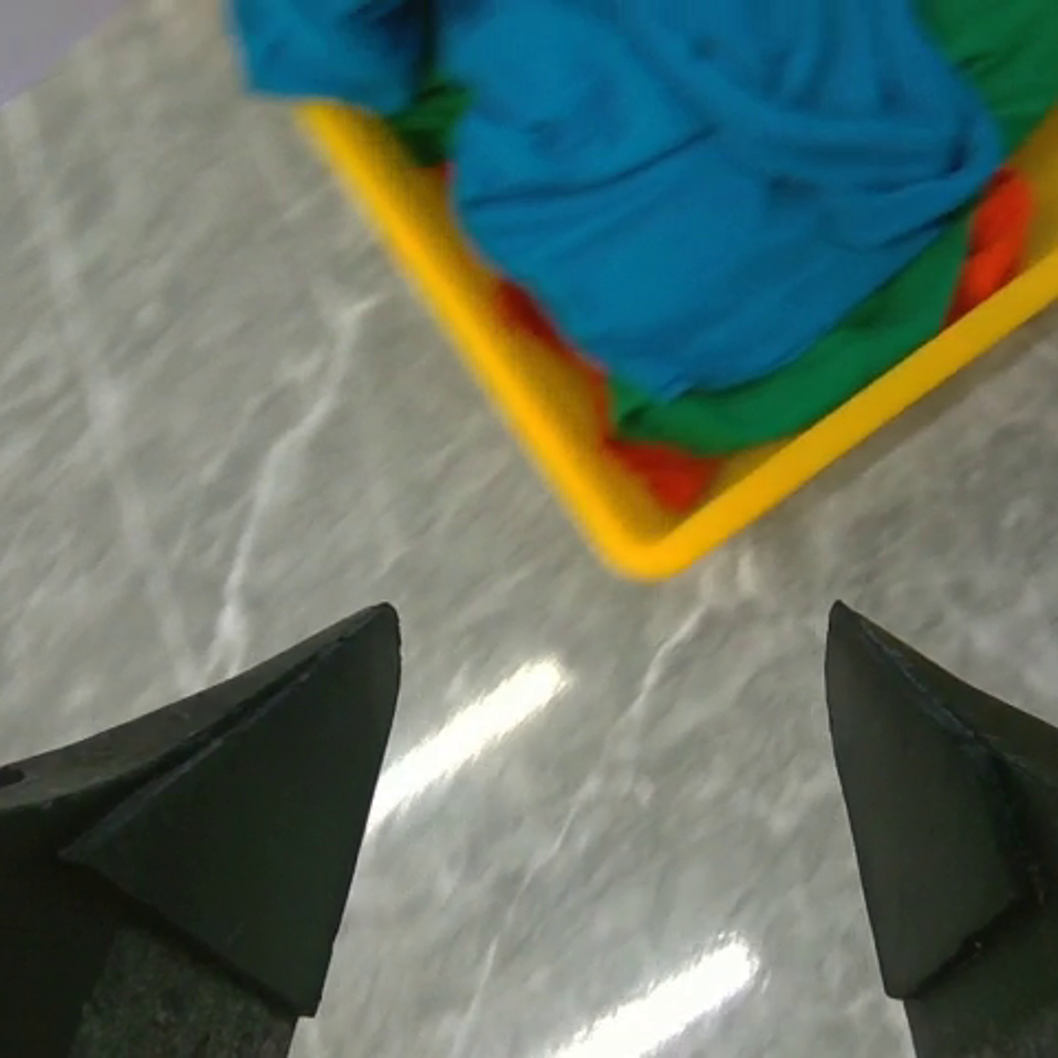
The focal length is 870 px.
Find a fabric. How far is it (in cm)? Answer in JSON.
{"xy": [688, 170], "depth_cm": 27.6}
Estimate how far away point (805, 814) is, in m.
0.317
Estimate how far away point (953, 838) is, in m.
0.087
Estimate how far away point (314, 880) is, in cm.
11.2
